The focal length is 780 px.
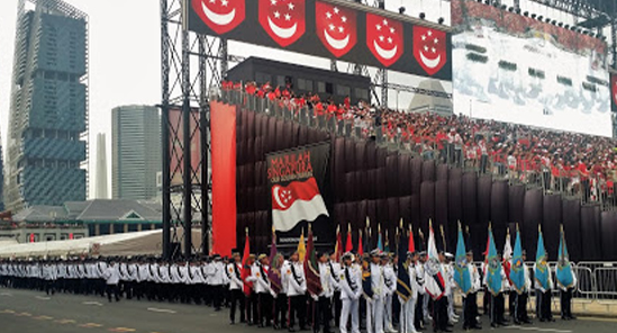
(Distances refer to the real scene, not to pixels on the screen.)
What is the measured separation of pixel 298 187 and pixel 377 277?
59.5 feet

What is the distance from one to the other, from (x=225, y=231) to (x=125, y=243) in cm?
1588

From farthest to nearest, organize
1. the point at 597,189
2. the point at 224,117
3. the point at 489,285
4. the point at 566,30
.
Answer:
the point at 566,30, the point at 224,117, the point at 597,189, the point at 489,285

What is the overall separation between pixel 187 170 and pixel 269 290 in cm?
2134

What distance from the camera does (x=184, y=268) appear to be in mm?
27725

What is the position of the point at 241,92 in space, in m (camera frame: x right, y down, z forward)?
(-3.21, -3.51, 37.20)

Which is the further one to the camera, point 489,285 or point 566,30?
point 566,30

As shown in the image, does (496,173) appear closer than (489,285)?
No

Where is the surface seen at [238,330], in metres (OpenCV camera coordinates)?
(-1.58, 3.71, 17.70)

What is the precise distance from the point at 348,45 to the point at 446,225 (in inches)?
762

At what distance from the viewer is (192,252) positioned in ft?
146

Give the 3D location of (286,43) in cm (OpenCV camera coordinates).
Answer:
(-119, -650, 4126)

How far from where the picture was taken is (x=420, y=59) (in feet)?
153

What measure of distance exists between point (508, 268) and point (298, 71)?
26259 mm

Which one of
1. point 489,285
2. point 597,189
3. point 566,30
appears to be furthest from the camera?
point 566,30

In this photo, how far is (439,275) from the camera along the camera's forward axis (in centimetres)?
1638

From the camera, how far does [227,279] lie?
24684mm

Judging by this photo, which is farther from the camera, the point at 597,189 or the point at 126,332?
the point at 597,189

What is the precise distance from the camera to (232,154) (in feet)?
124

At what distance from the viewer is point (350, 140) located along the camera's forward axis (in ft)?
102

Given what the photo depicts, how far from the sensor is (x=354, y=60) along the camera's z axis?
43825 millimetres

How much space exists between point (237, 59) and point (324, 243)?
13.8 meters

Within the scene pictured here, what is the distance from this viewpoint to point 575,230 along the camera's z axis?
23005 millimetres
